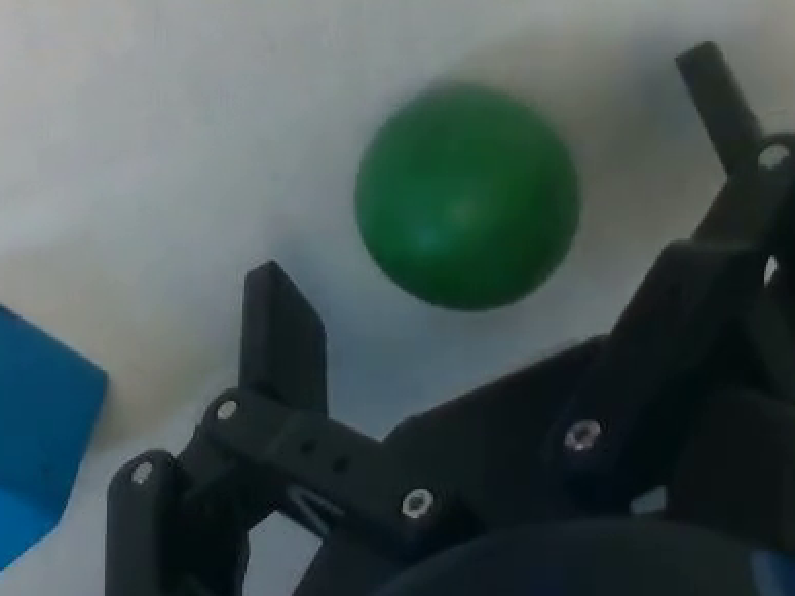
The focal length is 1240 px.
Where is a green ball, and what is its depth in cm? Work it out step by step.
Position in the image: (467, 188)
Edge pixels: (388, 120), (545, 277)
Size in the image = √((545 − 388)² + (277 − 120)²) = 222 px
Actual size ≈ 4.2 cm
Distance = focal length × actual size / size in the image = 1240 × 4.2 / 222 = 23.5 cm
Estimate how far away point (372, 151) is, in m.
0.24
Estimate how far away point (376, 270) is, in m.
0.28
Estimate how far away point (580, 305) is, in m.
0.29
